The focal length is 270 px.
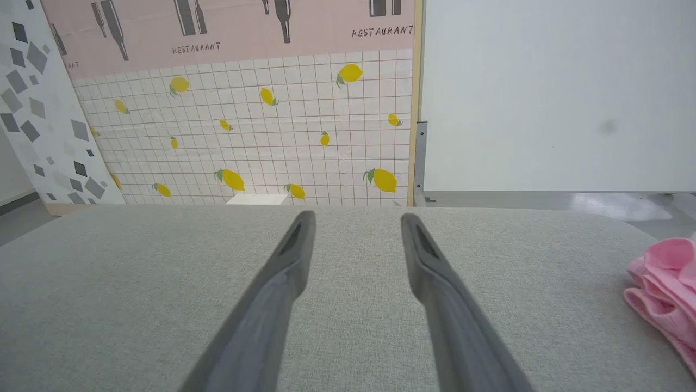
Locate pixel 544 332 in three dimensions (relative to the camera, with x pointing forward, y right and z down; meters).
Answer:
(0.222, 0.167, 0.116)

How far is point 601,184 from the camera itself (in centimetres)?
100.5

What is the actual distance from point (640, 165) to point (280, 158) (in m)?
1.338

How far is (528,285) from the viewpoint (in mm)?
270

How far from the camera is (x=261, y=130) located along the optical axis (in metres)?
0.941

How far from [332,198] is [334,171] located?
10.7 centimetres

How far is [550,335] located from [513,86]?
93.9cm

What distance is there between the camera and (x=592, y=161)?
3.200ft

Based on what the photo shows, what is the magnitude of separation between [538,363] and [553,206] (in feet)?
3.592

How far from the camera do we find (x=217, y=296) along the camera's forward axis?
28.2 cm

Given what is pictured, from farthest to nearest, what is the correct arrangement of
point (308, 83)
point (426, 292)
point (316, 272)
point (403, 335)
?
1. point (308, 83)
2. point (316, 272)
3. point (403, 335)
4. point (426, 292)

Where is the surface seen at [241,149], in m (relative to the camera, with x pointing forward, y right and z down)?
(0.984, -0.387, -0.167)

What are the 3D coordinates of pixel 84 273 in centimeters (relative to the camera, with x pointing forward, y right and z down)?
(33.0, -33.7, 9.9)

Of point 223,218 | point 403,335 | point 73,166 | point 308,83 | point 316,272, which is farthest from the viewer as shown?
point 73,166

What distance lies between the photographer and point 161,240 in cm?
38.7

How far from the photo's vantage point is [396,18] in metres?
0.740

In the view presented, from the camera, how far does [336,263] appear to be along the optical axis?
31.7 cm

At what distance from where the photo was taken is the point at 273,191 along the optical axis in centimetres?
104.3

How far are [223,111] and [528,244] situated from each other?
3.136ft

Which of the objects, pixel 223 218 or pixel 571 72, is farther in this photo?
pixel 571 72

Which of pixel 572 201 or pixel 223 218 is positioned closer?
pixel 223 218

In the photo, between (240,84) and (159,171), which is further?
(159,171)

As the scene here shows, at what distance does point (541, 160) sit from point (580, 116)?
188mm
